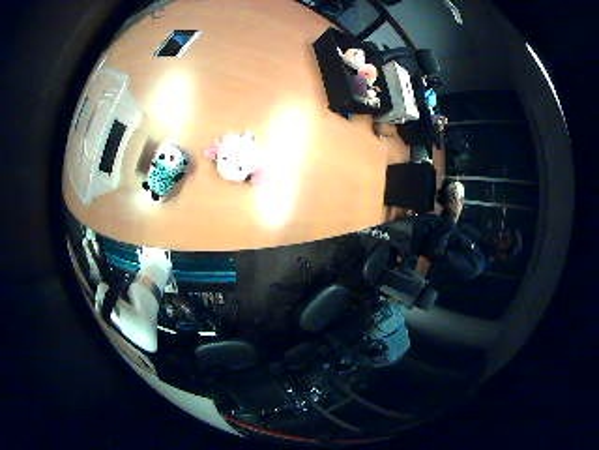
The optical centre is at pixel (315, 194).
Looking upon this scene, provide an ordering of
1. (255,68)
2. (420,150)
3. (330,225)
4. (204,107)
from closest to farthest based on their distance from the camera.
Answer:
(204,107)
(255,68)
(330,225)
(420,150)

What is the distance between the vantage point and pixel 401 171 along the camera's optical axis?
30.71 inches

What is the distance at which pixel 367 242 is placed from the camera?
6.905 feet

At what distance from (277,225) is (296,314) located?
3.192 ft

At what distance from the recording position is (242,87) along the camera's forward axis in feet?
1.171

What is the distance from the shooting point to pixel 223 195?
365mm

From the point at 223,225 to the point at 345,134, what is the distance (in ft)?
2.037

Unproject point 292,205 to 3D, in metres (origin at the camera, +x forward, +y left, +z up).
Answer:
(0.501, 0.084, -0.051)

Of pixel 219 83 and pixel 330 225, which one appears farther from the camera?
pixel 330 225

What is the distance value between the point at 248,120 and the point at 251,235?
0.364 m

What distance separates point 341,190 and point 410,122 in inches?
30.16

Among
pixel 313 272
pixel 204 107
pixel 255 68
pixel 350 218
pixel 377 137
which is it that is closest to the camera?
pixel 204 107

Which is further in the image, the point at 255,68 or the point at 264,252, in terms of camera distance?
the point at 264,252

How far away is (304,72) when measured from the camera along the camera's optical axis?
0.479 meters

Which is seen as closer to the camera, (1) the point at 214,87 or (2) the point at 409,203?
(1) the point at 214,87

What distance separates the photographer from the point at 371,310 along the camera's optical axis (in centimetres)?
92.2

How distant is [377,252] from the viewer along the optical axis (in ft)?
4.488

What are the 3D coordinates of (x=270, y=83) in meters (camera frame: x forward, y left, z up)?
(0.409, 0.164, 0.383)

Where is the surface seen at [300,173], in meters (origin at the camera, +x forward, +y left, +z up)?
(0.511, 0.058, 0.065)

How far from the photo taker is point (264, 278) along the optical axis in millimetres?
1226

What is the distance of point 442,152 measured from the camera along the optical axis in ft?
6.340

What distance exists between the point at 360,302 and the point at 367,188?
1138mm

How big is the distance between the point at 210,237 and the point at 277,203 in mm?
242
